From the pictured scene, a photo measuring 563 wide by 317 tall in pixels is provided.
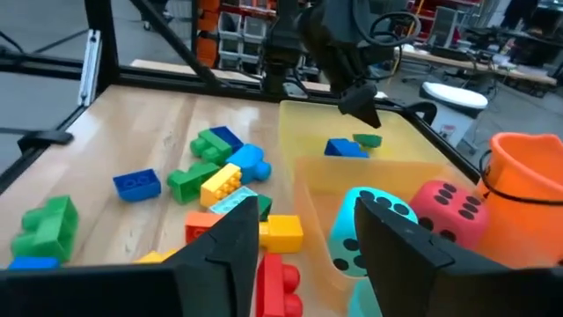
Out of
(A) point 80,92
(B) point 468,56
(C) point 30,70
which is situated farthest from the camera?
(B) point 468,56

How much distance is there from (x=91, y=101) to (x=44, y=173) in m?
0.212

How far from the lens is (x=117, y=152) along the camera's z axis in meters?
0.421

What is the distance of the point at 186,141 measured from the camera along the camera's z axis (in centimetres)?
47.9

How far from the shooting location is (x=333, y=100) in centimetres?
72.1

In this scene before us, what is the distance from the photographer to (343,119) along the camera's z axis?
0.574 meters

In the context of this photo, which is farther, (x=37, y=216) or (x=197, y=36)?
(x=197, y=36)

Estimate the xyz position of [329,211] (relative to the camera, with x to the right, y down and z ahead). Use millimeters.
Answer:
(65, 72, 398)

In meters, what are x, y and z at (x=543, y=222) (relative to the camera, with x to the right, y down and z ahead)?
(0.297, 0.071, 0.322)

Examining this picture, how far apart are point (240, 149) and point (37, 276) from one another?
399 millimetres

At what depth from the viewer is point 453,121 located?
77.24 inches

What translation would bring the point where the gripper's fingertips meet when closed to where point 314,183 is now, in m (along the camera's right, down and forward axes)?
(0.035, 0.015, 0.301)

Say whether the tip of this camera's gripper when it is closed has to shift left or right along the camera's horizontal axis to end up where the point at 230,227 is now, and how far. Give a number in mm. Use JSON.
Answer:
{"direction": "left", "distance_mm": 25}

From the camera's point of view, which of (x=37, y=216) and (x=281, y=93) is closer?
(x=37, y=216)

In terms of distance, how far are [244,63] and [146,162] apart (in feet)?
6.422

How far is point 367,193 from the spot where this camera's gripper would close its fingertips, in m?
0.218

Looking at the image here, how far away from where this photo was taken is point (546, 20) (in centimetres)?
428.7

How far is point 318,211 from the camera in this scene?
0.394 meters

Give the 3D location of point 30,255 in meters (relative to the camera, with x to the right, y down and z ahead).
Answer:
(-0.224, 0.085, 0.250)

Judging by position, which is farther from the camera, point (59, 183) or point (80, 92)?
point (80, 92)

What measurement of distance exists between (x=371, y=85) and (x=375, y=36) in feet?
0.200

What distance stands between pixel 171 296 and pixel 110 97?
62.9 centimetres

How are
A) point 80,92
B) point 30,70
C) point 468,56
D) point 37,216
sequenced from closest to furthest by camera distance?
point 37,216
point 80,92
point 30,70
point 468,56

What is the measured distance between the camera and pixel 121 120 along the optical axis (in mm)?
496

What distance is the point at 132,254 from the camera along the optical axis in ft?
0.952

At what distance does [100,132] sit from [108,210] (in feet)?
0.604

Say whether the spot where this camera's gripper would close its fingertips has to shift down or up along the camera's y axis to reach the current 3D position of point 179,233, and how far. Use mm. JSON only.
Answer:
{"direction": "down", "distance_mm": 65}
